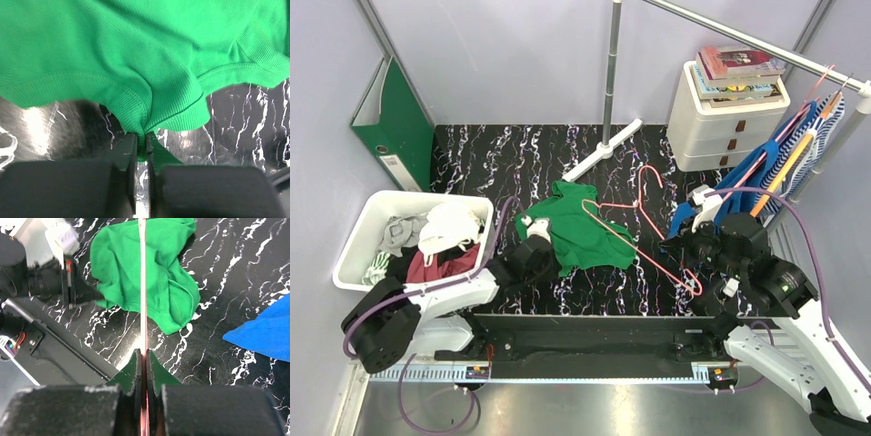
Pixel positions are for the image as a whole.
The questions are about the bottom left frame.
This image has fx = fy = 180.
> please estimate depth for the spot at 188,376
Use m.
0.376 m
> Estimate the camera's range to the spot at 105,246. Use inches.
18.7 in
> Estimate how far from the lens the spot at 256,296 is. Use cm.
37.4 cm
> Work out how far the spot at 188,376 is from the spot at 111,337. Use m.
0.206 m
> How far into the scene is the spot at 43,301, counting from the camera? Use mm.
535 mm
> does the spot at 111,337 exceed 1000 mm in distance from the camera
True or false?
false
